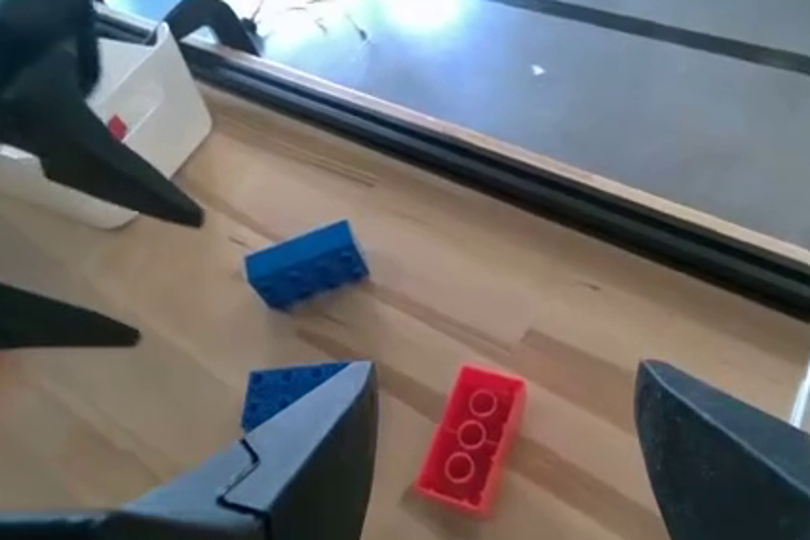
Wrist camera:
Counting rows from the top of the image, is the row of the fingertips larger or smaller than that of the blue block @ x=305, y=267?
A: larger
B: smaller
A
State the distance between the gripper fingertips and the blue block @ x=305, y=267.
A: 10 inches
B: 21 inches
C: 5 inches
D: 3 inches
A
